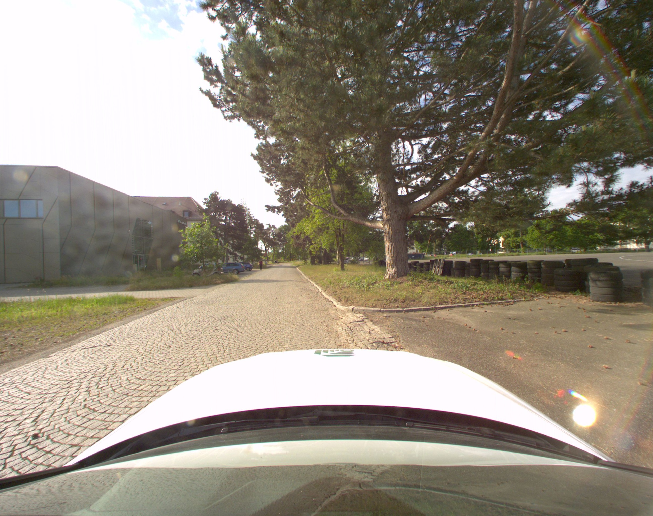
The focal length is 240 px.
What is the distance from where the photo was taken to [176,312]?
7486mm

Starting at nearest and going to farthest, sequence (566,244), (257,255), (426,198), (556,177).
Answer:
(556,177)
(426,198)
(257,255)
(566,244)

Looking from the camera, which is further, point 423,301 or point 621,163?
point 423,301

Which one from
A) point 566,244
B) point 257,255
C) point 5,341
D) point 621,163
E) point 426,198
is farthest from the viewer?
point 566,244

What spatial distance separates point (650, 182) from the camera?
26.3 ft

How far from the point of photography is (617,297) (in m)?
6.62

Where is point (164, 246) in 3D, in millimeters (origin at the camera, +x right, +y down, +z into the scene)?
(-26753, -1597, 39251)

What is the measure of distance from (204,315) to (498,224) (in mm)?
8970

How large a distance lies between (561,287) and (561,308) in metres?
3.20

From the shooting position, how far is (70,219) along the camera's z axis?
880 inches

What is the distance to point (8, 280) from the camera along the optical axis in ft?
67.5

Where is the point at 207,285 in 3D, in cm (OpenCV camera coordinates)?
(-846, 196, 1675)

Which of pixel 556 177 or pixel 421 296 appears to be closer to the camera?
pixel 556 177

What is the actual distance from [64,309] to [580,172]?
48.5 feet

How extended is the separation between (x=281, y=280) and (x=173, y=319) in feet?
38.3

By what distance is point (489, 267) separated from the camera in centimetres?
1282

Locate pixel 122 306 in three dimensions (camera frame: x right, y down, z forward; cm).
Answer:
(-786, 185, 922)

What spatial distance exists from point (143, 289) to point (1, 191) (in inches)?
752

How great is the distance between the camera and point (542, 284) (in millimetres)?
8625

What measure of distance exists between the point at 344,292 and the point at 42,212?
32.9 m

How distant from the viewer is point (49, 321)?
7079mm

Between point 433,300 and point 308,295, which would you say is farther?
point 308,295

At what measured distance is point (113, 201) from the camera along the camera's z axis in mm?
28177
